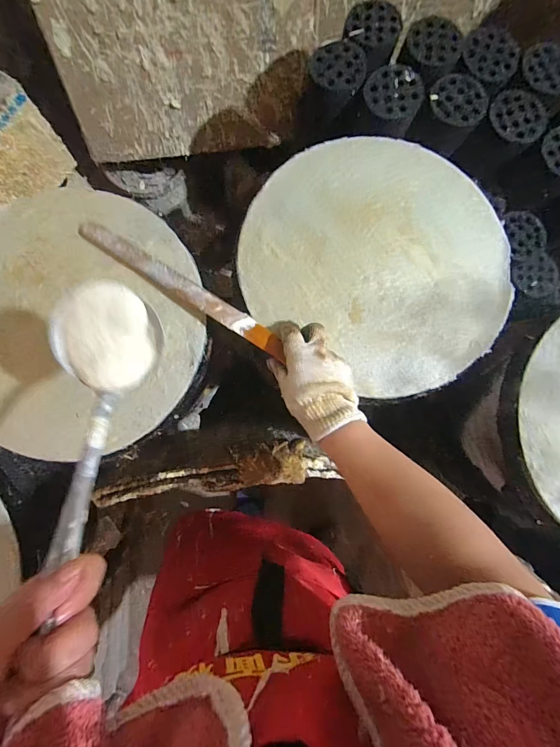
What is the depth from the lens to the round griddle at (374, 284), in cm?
49.5
